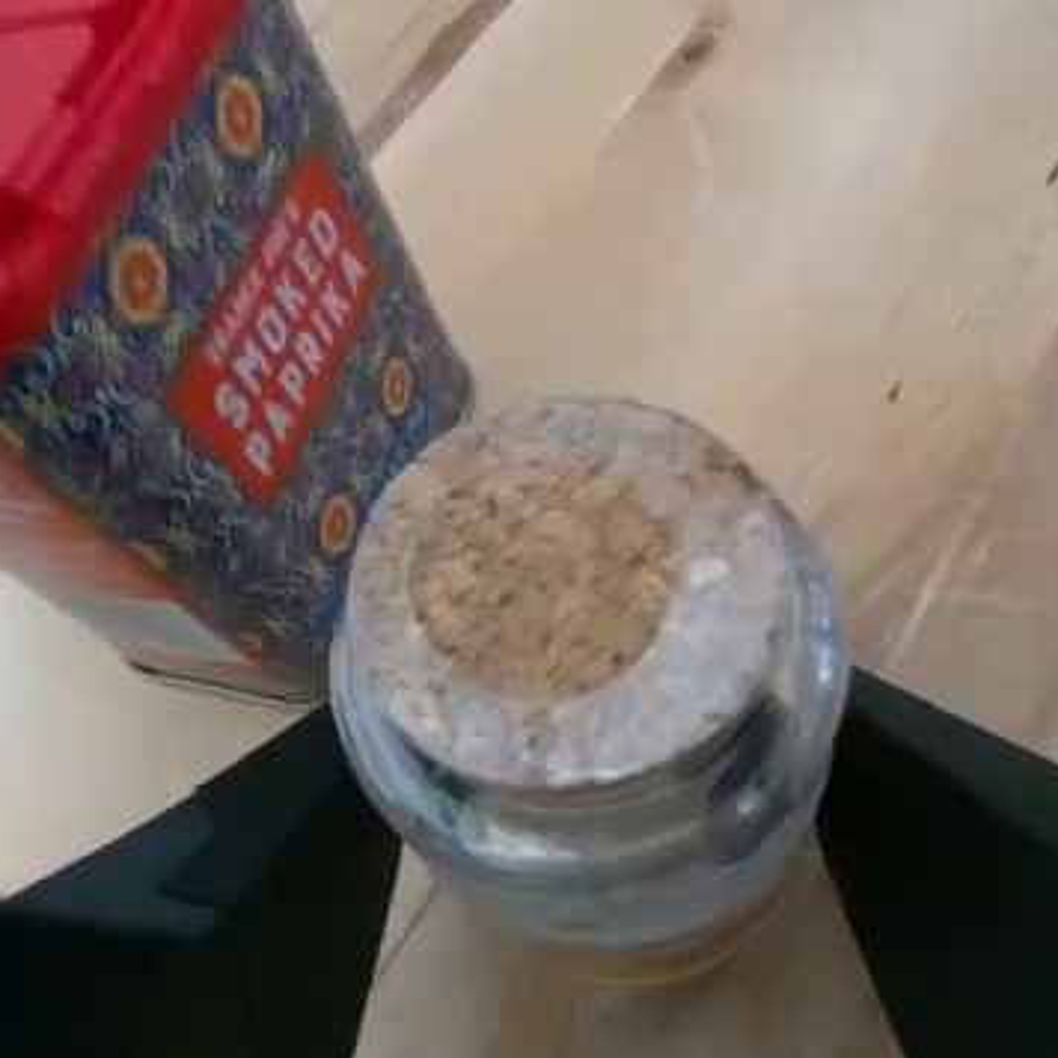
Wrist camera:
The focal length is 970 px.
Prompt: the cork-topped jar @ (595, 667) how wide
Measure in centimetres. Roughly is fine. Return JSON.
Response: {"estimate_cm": 4}

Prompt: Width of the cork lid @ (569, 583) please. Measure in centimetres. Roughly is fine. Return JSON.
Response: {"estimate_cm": 3}

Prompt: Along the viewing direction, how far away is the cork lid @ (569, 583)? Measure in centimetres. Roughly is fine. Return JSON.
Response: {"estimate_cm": 7}

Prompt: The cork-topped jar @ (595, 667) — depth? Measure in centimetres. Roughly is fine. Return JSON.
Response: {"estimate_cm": 7}

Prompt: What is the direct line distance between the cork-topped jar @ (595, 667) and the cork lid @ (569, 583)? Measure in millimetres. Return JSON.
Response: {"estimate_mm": 7}

